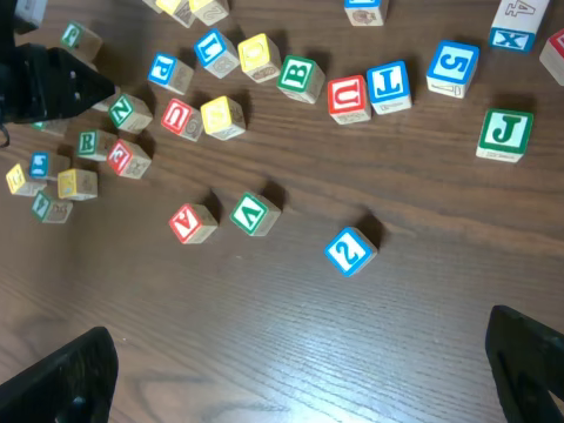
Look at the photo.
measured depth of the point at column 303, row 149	35.9cm.
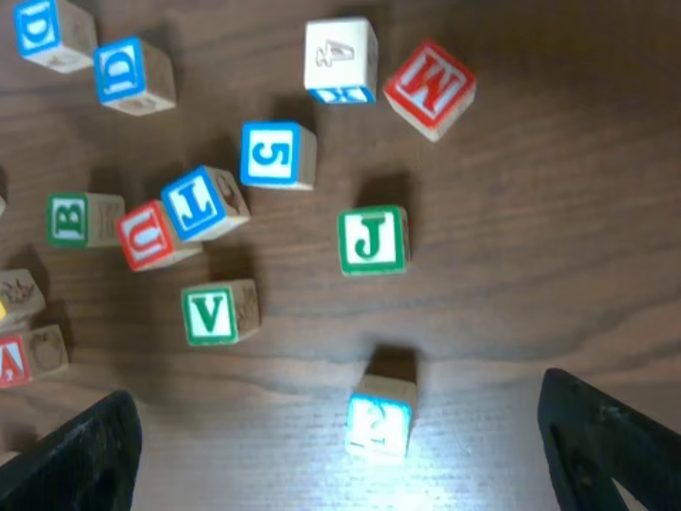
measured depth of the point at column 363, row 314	24.9cm.
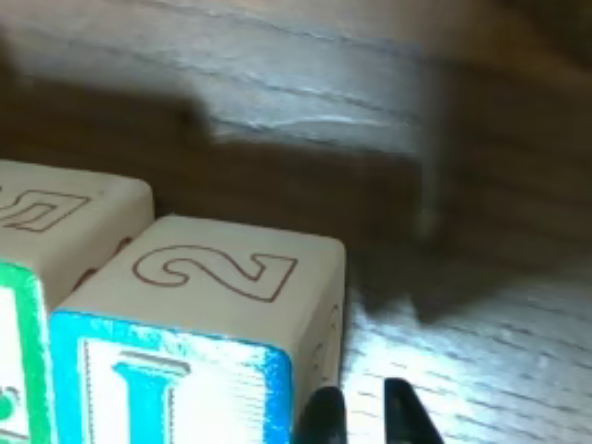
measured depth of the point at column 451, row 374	11.0cm.
